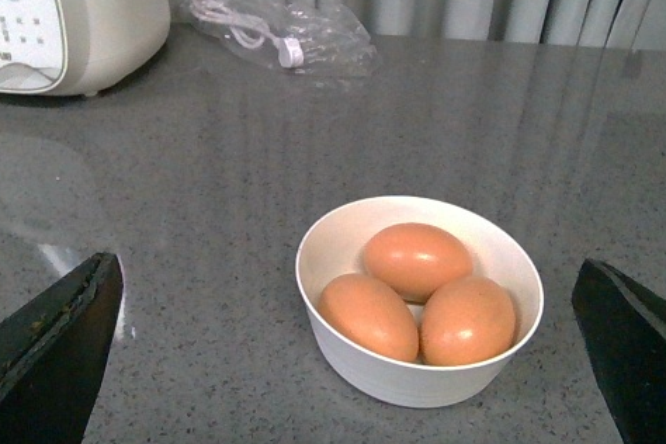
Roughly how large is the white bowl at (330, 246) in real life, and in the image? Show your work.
Physical size ≈ 11.4 cm
Opposite edges: (326, 215), (498, 372)
Size in pixels = √((498 - 326)² + (372 - 215)²) = 233 px
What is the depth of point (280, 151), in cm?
45.4
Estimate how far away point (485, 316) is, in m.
0.25
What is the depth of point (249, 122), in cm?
49.2
